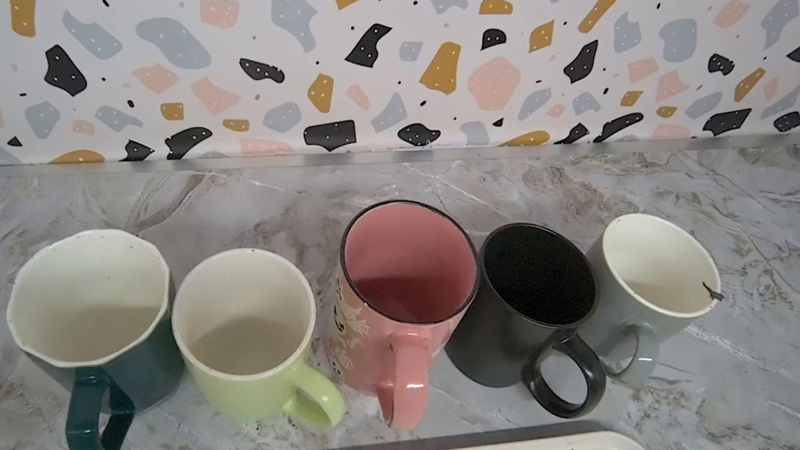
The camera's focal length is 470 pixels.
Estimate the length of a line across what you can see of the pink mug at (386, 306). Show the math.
Physical span ≈ 7.1 cm
Edges: (337, 285), (450, 333)
Span in the image = √((450 - 337)² + (333 - 285)²) = 123 px
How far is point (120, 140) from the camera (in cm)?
47.5
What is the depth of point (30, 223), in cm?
41.9
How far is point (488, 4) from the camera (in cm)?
43.0
